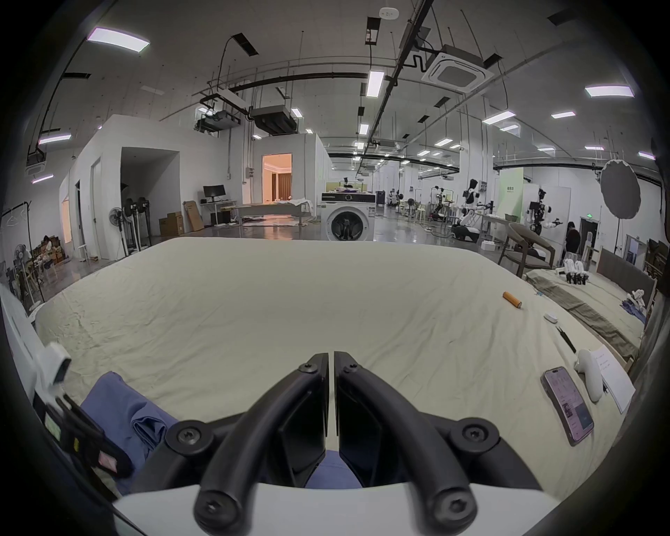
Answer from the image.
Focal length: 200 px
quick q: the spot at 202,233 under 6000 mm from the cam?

Yes.

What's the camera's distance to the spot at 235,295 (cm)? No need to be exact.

47

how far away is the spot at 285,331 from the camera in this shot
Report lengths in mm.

356

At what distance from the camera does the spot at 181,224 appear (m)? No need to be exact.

4.28

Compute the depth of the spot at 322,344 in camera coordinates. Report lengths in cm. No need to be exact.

33

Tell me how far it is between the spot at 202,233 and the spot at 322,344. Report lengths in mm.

5433

